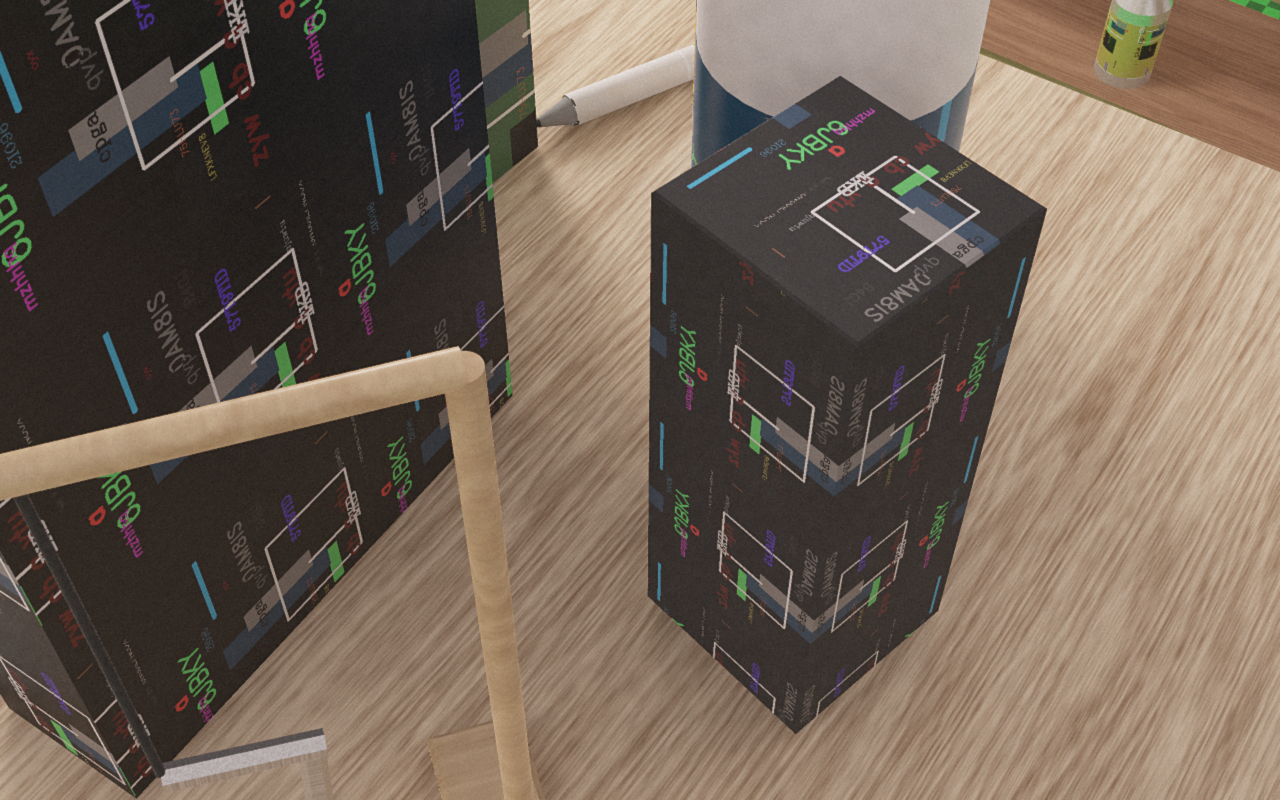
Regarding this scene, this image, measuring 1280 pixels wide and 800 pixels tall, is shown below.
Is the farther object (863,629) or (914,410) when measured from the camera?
(863,629)

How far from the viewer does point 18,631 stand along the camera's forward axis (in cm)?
43.3

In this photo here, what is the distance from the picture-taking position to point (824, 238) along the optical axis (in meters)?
0.39

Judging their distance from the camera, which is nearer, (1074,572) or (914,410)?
(914,410)

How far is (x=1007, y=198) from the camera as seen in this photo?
0.39 m

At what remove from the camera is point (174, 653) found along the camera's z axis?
47.4 centimetres

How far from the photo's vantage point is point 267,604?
1.670 ft

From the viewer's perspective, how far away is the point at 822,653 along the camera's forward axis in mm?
477

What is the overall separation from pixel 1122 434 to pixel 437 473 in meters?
0.26

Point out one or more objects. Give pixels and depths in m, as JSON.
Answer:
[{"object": "marker", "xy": [621, 89], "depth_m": 0.697}]

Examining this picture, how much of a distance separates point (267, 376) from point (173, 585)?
6.8cm

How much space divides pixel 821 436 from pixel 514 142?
31.7 centimetres

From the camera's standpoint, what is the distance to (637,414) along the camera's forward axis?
0.59 metres

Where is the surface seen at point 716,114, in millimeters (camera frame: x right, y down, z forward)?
(24, -88, 486)

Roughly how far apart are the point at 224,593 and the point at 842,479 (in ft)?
0.66

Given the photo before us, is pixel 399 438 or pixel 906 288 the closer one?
pixel 906 288

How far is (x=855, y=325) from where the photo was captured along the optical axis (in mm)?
367

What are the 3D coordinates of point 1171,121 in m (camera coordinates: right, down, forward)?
(0.611, -0.320, 1.805)
